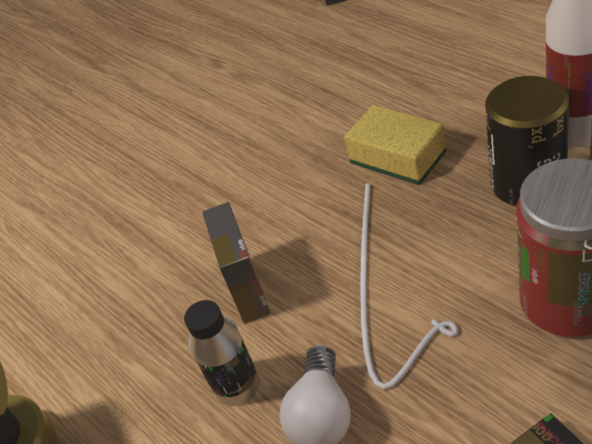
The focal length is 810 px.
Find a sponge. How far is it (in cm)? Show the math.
Location: (396, 144)
Edges: (350, 129), (441, 158)
Size in the image = √((441 − 350)² + (158 − 129)²) = 96 px
Real size ≈ 10.2 cm
Distance = focal length × real size / size in the image = 810 × 10.2 / 96 = 86.1 cm
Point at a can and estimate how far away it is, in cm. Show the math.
Location: (524, 131)
Edges: (487, 141), (567, 141)
Size in the image = 567 − 487 = 80 px
Real size ≈ 7.1 cm
Distance = focal length × real size / size in the image = 810 × 7.1 / 80 = 71.9 cm
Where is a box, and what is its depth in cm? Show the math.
Location: (236, 263)
Edges: (214, 207), (256, 318)
Size in the image = √((256 − 214)² + (318 − 207)²) = 119 px
Real size ≈ 11.2 cm
Distance = focal length × real size / size in the image = 810 × 11.2 / 119 = 76.2 cm
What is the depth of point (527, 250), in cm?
63.2
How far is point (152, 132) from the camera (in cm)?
101.5
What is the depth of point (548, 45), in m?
0.772
